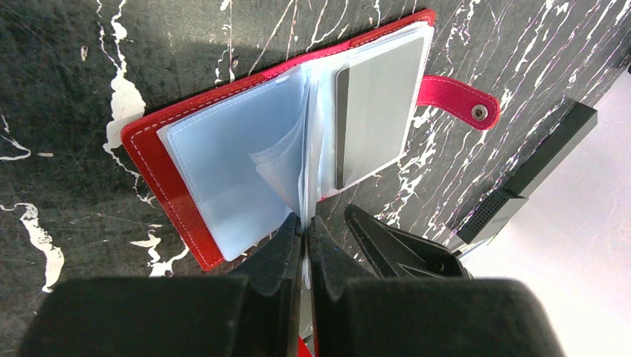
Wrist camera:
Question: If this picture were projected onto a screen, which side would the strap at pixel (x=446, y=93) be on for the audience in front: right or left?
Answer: right

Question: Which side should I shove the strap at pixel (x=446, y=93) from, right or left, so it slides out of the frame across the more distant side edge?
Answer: right

